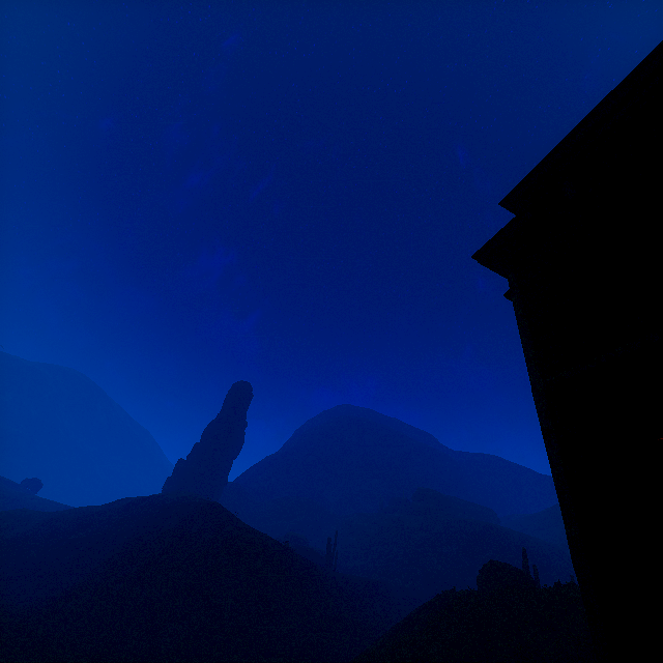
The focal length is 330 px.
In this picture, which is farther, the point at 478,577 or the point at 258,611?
the point at 258,611

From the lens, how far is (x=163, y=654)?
79.6 feet

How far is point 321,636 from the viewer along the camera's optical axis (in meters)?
28.5

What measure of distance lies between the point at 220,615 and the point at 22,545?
109 feet

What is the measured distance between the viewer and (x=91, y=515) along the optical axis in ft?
160

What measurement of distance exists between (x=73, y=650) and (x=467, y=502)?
6739 cm

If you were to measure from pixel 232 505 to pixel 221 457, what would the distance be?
17.8 m

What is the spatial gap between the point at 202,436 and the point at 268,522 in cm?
2326

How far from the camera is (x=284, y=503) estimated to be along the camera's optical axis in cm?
7650

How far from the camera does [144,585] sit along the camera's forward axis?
29.5 m

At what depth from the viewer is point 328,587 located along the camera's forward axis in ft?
118

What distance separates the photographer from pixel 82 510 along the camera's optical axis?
171 ft

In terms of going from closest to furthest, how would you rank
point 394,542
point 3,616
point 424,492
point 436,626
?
point 436,626 < point 3,616 < point 394,542 < point 424,492

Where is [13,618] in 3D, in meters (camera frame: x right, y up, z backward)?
(-26.43, -23.93, -27.59)

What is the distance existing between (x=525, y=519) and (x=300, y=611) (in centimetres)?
6411

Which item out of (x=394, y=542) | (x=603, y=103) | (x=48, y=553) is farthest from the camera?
(x=394, y=542)

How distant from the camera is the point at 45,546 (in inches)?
1628

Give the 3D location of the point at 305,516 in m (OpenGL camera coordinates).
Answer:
(-5.78, -40.48, -72.56)

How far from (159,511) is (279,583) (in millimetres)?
23984

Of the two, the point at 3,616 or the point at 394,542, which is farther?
the point at 394,542

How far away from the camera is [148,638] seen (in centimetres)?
2542

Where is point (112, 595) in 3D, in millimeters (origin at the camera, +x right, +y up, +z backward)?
(-19126, -23014, -28938)

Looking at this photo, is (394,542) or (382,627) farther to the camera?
(394,542)
